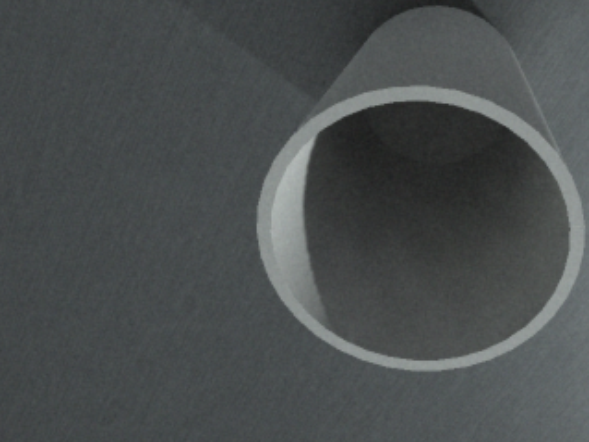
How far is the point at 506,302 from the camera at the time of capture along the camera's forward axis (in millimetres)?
219

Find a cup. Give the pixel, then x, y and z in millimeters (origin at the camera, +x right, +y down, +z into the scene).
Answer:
[423, 202], at (36, -5, 266)

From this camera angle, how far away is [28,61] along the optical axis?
0.959 feet

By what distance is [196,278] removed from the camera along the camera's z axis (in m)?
0.320

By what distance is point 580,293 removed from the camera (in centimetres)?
29.8

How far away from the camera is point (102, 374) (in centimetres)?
34.7
